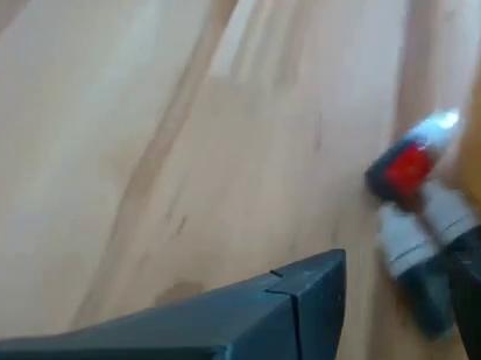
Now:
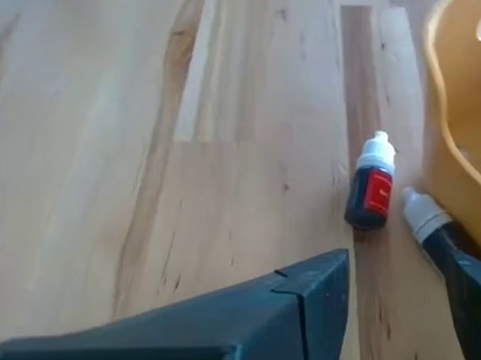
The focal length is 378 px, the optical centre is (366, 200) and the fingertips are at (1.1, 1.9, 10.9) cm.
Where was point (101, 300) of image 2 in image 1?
[97, 231]
